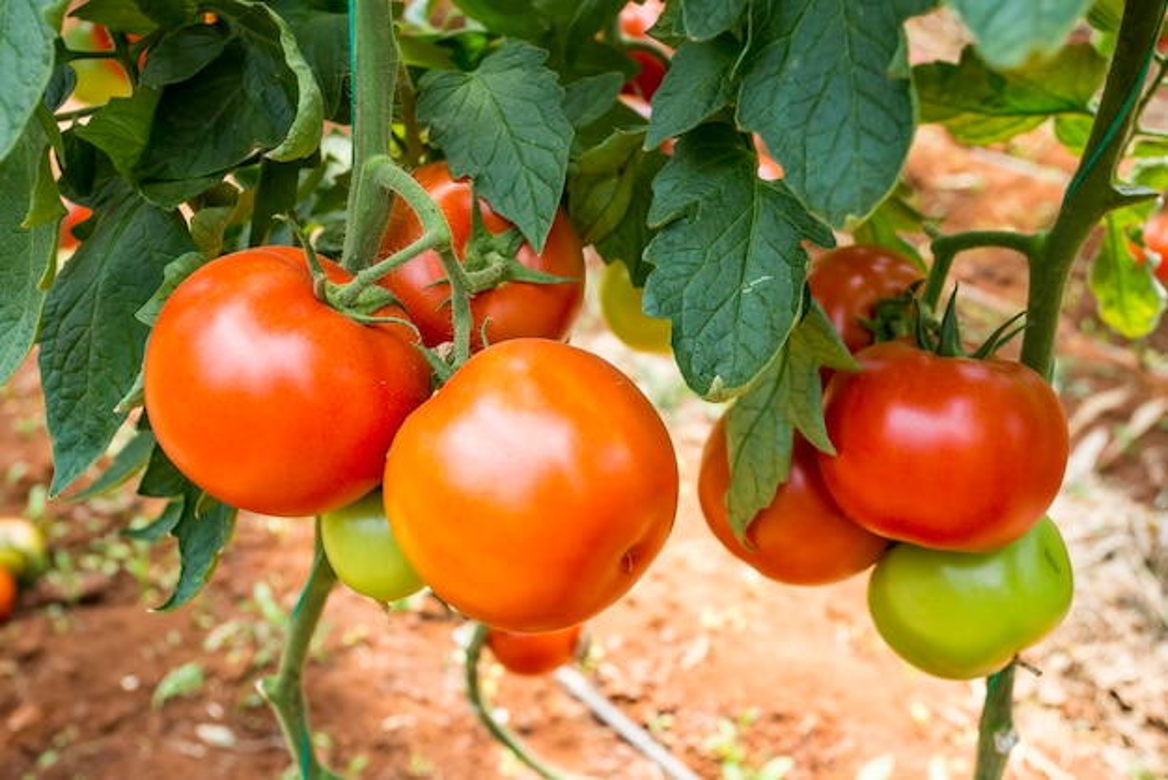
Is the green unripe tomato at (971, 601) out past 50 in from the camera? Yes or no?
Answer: no
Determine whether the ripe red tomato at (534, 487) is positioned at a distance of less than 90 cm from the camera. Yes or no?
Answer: yes
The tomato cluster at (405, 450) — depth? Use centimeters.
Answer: ~43.8 cm
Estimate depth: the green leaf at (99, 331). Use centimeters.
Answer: ~49.9 cm
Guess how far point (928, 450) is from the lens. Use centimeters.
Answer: ~51.8 cm
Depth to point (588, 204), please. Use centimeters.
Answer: ~52.2 cm
